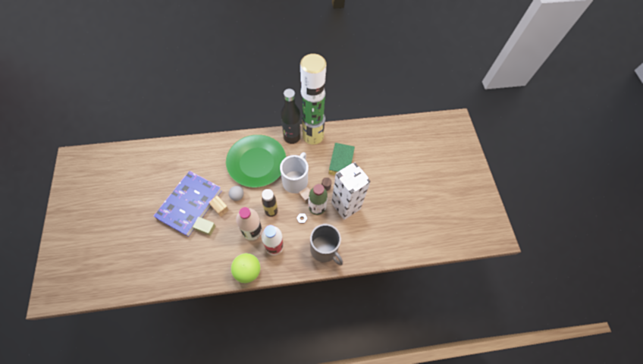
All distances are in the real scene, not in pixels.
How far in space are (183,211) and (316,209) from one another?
0.40 meters

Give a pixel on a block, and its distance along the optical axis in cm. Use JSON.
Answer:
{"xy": [204, 226], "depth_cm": 109.6}

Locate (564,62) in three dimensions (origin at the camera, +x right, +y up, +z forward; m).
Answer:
(1.545, 0.759, 2.352)

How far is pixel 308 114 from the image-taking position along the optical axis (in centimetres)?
112.2

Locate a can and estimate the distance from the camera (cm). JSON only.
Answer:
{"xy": [312, 77], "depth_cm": 96.5}

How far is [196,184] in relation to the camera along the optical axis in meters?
1.16

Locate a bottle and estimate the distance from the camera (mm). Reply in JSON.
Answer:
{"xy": [272, 240], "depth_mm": 994}

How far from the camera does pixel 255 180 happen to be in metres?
1.19

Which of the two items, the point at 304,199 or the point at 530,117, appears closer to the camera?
the point at 304,199

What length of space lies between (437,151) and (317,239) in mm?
521

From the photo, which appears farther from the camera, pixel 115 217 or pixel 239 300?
pixel 239 300

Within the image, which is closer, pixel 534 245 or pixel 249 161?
pixel 249 161

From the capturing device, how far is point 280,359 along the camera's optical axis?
1553 millimetres

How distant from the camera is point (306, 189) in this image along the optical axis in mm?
1158

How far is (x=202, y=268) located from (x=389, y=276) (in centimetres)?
94.5

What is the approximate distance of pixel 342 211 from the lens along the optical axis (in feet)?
3.67

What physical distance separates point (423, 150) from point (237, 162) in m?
0.63

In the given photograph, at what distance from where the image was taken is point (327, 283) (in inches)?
66.78

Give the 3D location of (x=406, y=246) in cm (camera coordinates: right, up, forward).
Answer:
(25.9, -19.7, 112.2)

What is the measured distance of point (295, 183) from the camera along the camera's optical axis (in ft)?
3.67
